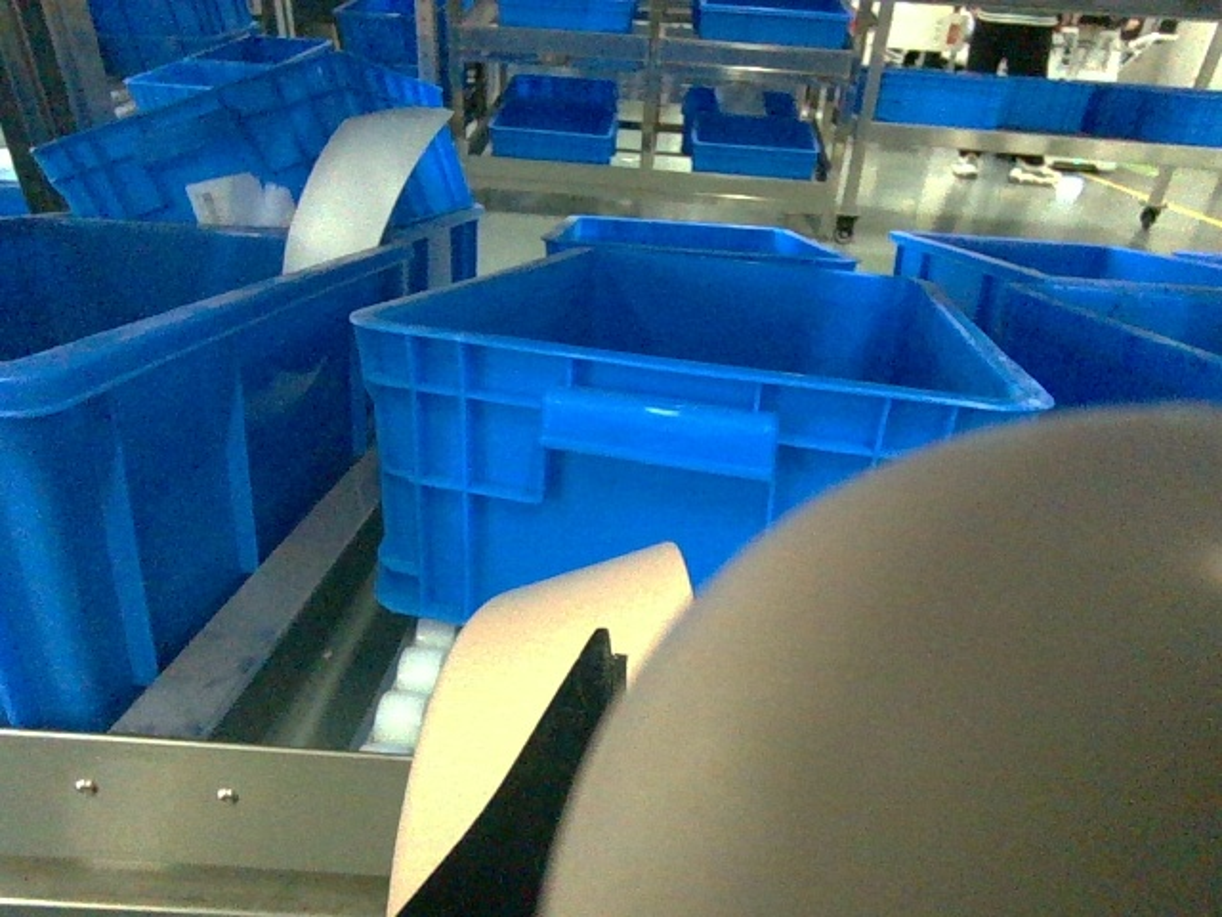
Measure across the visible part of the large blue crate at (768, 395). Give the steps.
Physical size ~ 31.6 cm
Opposite edges: (380, 457), (1006, 358)
Size in the image = sqrt((1006 - 380)**2 + (457 - 358)**2) = 634 px
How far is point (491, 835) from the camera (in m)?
0.08
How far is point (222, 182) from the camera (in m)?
0.71
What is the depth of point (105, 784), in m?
0.30
